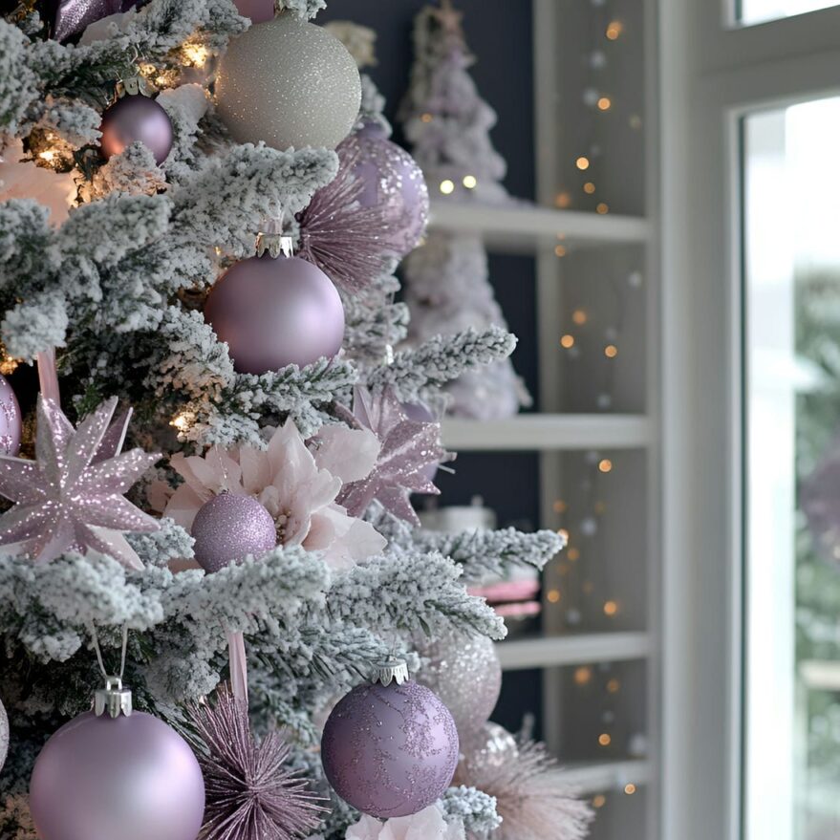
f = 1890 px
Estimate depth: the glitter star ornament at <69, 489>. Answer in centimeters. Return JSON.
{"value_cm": 86.7}
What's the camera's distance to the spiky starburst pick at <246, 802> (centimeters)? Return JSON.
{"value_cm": 92.8}
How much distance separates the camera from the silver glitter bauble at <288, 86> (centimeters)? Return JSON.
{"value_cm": 97.4}
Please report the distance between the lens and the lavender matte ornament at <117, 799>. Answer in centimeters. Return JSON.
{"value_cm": 86.0}
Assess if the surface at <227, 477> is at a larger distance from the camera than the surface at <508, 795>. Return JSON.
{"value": false}
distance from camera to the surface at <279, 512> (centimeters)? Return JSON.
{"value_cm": 97.7}
